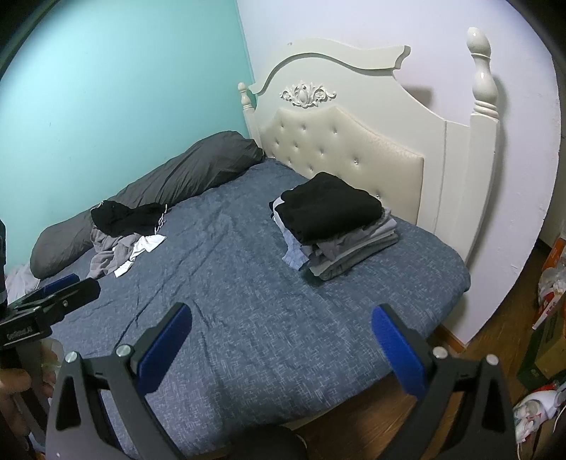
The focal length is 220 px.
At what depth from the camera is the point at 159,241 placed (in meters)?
0.88

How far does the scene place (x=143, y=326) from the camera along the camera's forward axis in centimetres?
53.0

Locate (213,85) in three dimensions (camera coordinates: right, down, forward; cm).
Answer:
(-45.2, -105.6, 112.7)

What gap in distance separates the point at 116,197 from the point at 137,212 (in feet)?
0.99

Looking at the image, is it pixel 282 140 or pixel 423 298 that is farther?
pixel 282 140

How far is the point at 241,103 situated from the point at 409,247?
137.5 centimetres

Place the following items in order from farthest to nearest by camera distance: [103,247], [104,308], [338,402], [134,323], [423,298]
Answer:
[103,247] → [104,308] → [134,323] → [423,298] → [338,402]

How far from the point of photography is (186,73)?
1.00 m

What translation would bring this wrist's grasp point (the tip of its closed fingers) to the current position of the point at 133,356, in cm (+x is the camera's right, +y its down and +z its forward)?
(-5.8, 0.6, -6.8)

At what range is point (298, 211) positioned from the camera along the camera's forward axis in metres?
0.47

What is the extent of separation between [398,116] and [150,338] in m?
0.67

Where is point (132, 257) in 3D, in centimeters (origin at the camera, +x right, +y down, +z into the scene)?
(-67.5, 5.6, 82.4)

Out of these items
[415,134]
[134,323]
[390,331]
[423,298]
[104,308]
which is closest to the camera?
[390,331]

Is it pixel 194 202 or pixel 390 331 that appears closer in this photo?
pixel 390 331

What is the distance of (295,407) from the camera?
0.31 metres

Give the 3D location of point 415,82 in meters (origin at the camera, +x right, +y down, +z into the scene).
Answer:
(0.388, -0.468, 0.414)

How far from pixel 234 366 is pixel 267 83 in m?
1.21

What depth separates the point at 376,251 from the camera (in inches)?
21.02

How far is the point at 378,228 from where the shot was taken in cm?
49.2

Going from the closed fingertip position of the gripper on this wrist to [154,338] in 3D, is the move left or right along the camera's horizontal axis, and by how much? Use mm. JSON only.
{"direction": "left", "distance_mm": 54}

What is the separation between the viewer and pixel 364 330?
0.39m

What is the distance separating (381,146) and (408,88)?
22.0 centimetres

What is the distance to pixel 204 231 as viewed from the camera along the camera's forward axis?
873 millimetres

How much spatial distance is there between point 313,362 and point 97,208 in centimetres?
140.0

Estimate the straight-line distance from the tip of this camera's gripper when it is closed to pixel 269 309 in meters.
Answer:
0.39

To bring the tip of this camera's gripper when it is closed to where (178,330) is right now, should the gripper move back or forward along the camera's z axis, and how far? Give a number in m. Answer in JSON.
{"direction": "back", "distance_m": 0.036}

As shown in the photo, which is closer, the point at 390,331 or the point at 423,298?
the point at 390,331
